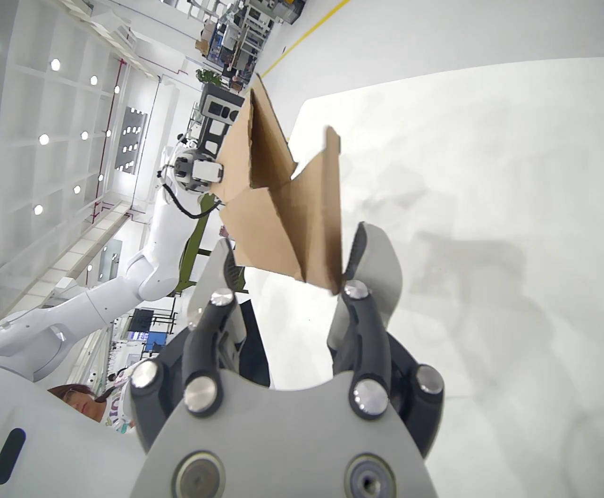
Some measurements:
> distance camera the surface at [233, 61]
1: 8.005 m
2: 0.759 m
3: 3.651 m
4: 1.665 m
3
> quick check: the surface at [346, 204] or the surface at [371, 357] closer to cam?
1: the surface at [371, 357]
2: the surface at [346, 204]
1
> What distance separates the surface at [157, 331] from the camera?
1: 4.510 m
2: 2.174 m
3: 1.048 m
4: 9.358 m
1
> How much distance separates the camera from the surface at [385, 35]?
1: 1.323 m
2: 0.698 m
3: 2.508 m
1
> what is distance of the surface at [156, 379] to the camera
1: 0.098 m
2: 0.064 m
2
> Find the real distance, not the image one, between the surface at [382, 186] and the surface at [233, 61].
1: 6.742 m
2: 4.553 m
2
> How far apart, point to point, are the surface at [371, 357] and the surface at [385, 35]?
1: 0.728 m
2: 1.166 m
3: 1.866 m
4: 2.988 m
3
